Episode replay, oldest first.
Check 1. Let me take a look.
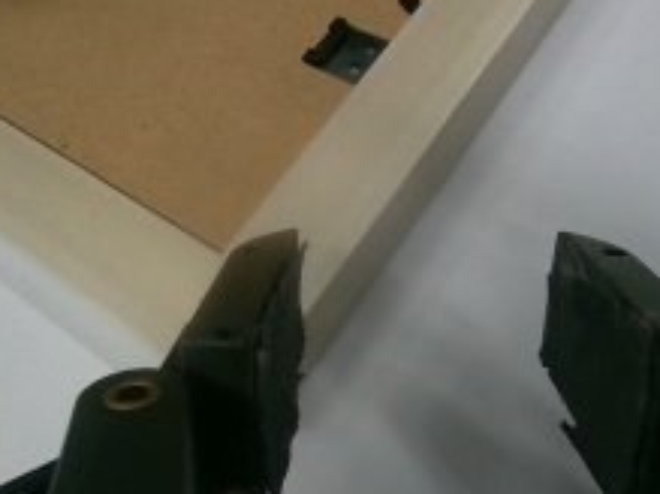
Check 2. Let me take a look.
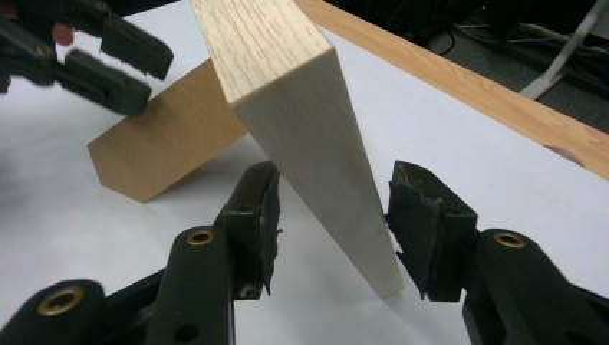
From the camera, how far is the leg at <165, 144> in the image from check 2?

Maybe 20.9 cm.

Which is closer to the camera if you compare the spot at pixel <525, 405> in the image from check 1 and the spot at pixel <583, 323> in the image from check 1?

The closer one is the spot at pixel <583, 323> in the image from check 1.

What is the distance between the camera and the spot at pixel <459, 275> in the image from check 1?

It's about 13.8 cm away.

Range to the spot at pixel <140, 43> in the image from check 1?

Close to 17.0 cm.

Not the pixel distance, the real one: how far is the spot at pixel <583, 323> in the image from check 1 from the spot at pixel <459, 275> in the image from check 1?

Approximately 5.4 cm.

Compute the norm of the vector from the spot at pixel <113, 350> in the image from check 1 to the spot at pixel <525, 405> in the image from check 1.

8.5 cm

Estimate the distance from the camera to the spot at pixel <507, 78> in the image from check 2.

144.1 cm.

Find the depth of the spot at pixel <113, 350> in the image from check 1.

14.0 cm, roughly.

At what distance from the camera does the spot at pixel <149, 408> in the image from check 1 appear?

I'd estimate 6.7 cm.

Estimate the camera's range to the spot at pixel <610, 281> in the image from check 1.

Its depth is about 8.0 cm.

